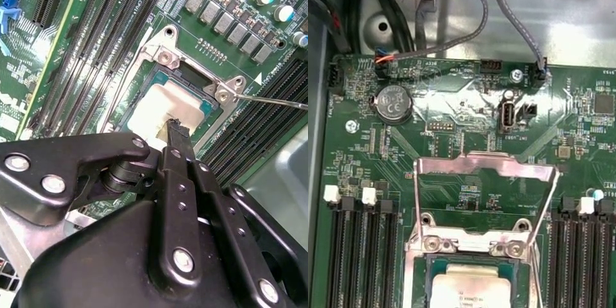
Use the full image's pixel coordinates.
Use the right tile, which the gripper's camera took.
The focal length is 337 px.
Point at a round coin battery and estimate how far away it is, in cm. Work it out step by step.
Position in the image: (393, 102)
Edges: (382, 88), (406, 120)
Size in the image = sqrt((406 - 382)^2 + (120 - 88)^2) = 40 px
Physical size ≈ 2.3 cm
Distance = focal length * physical size / size in the image = 337 * 2.3 / 40 = 19.4 cm
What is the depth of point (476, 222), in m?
0.19
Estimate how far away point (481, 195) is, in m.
0.19
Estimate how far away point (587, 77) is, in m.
0.20
